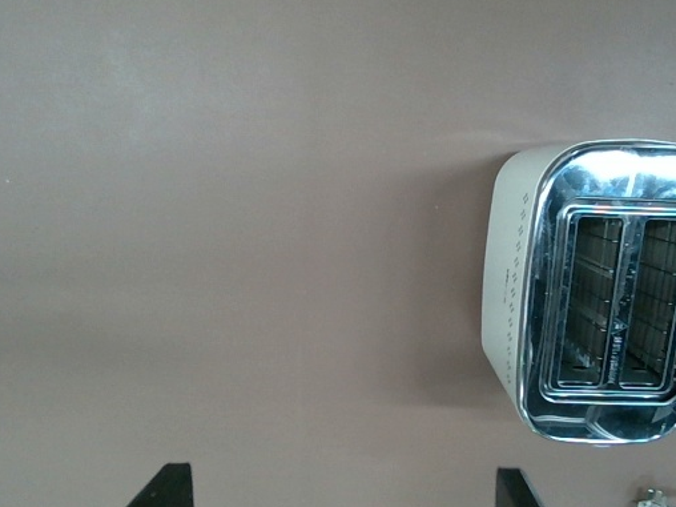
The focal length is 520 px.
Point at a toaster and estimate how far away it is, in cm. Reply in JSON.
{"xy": [606, 242], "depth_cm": 40.7}
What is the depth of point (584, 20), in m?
0.521
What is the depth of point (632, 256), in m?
0.396
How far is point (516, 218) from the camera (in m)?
0.440
